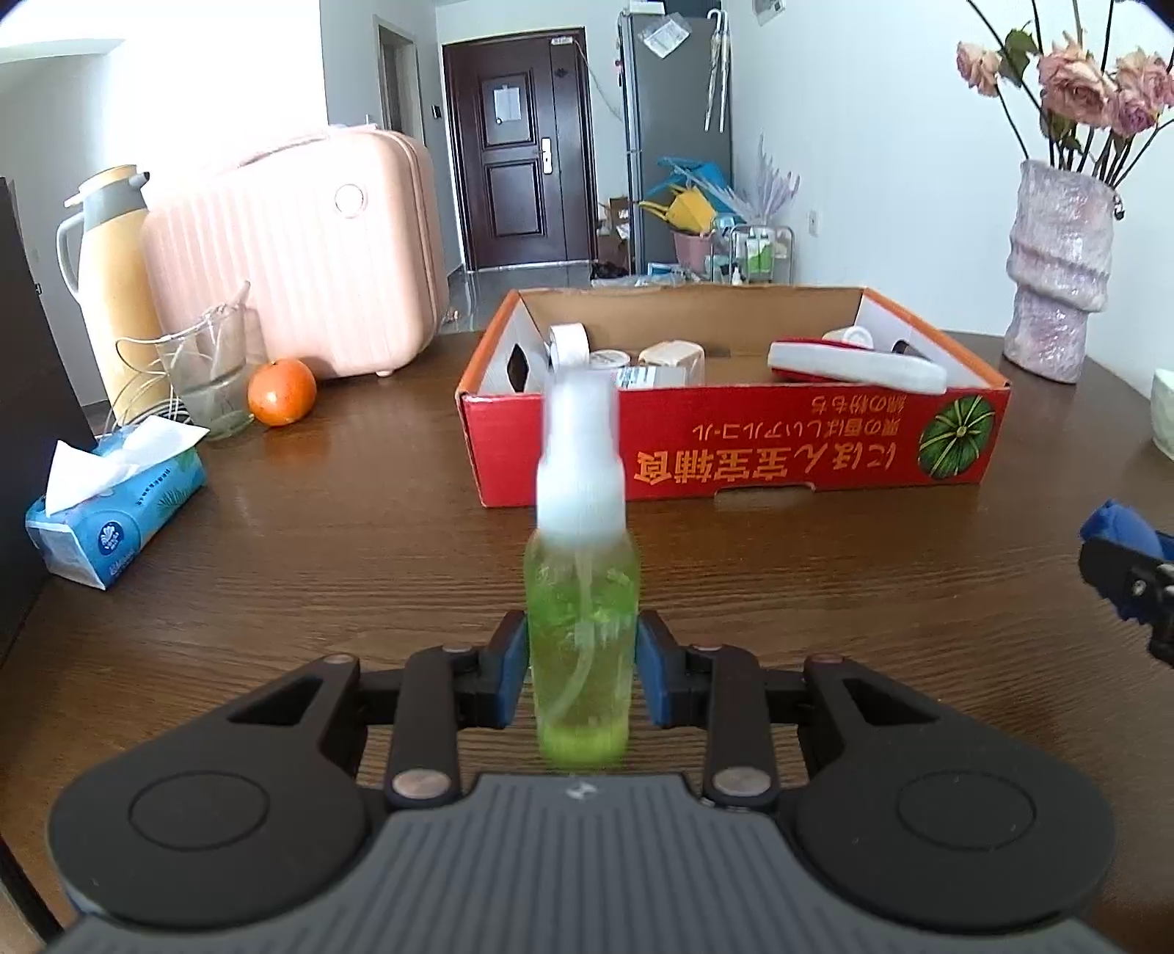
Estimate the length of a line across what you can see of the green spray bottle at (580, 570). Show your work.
Actual size ≈ 2.7 cm
Opposite edges: (524, 570), (639, 570)
Size in the image = 639 − 524 = 115 px
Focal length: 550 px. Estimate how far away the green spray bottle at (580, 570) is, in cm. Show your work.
Distance = focal length × actual size ÷ size in the image = 550 × 2.7 ÷ 115 = 12.9 cm
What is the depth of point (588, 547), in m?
0.118
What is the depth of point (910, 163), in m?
0.954
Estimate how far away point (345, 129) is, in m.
0.421
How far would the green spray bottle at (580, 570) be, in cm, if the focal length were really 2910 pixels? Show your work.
Distance = focal length × actual size ÷ size in the image = 2910 × 2.7 ÷ 115 = 68.3 cm
